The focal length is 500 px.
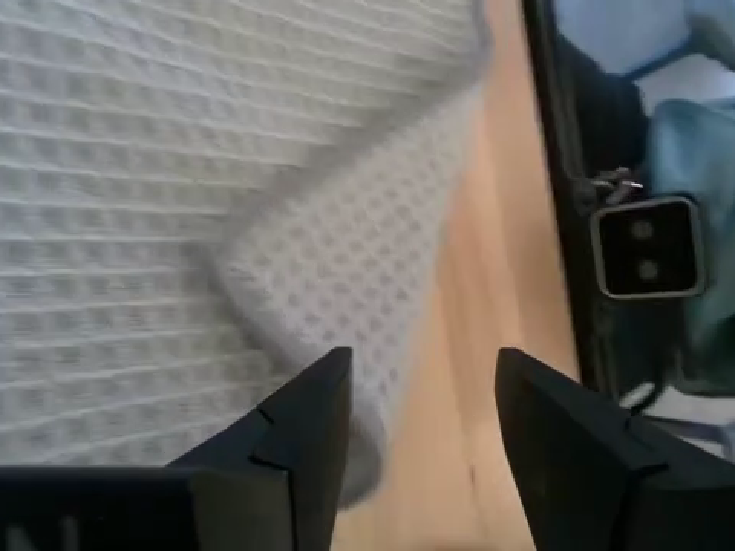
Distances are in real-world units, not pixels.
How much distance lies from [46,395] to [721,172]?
0.86 meters

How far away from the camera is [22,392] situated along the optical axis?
0.319ft

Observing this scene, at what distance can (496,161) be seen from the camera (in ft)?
0.70

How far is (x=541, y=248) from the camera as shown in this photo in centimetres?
22.9

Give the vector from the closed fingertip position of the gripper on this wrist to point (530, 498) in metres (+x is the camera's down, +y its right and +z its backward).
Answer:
(0.017, 0.015, 0.028)

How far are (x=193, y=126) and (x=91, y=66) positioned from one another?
0.081 feet

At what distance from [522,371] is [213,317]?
76mm

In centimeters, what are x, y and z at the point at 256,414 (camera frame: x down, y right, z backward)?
(2.0, -1.6, -7.1)

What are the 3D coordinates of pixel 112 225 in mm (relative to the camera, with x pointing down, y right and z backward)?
(-11, -57, -111)

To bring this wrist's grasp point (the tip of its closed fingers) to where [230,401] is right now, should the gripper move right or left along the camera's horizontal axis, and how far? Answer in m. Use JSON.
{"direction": "left", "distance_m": 0.047}

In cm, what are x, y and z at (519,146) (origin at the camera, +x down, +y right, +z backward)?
(-5.9, 7.0, -22.6)

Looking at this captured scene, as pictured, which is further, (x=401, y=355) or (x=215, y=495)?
(x=401, y=355)

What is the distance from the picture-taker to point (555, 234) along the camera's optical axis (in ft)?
0.79

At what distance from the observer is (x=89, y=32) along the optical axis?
4.41 inches

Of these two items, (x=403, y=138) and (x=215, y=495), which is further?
(x=403, y=138)

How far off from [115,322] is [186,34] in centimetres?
7.4

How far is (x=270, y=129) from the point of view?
0.14m

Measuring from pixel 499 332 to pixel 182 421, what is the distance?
0.13 meters

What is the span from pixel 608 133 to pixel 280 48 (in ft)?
2.14

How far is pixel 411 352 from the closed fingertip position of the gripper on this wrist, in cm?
5.6

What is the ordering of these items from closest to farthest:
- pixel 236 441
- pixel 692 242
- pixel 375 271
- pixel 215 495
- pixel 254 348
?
pixel 215 495 → pixel 236 441 → pixel 254 348 → pixel 375 271 → pixel 692 242

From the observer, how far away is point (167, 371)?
4.56 inches

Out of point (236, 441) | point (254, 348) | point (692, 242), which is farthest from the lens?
point (692, 242)

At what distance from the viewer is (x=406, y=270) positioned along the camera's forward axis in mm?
164

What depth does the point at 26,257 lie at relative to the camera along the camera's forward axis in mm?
100

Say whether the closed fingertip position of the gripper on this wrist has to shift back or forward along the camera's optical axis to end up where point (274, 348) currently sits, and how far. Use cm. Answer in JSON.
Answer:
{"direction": "forward", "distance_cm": 2.2}

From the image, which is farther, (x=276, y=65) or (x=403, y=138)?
(x=403, y=138)
